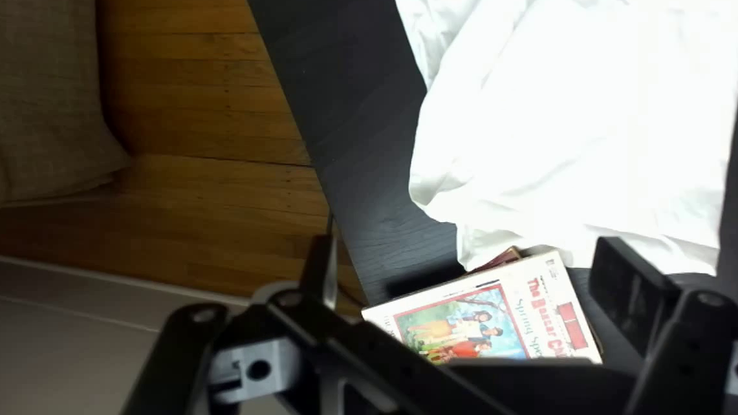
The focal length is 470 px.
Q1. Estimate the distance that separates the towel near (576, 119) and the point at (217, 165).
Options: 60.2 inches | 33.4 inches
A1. 33.4 inches

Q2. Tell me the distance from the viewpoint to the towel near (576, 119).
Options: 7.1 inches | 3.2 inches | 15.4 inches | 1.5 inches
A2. 15.4 inches

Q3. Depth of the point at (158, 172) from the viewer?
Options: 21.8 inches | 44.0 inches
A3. 44.0 inches

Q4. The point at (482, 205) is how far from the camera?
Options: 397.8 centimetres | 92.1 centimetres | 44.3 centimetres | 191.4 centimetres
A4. 44.3 centimetres

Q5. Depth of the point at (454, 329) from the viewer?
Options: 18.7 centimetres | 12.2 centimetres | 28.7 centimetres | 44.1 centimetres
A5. 44.1 centimetres

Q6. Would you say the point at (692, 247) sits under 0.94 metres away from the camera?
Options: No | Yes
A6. Yes

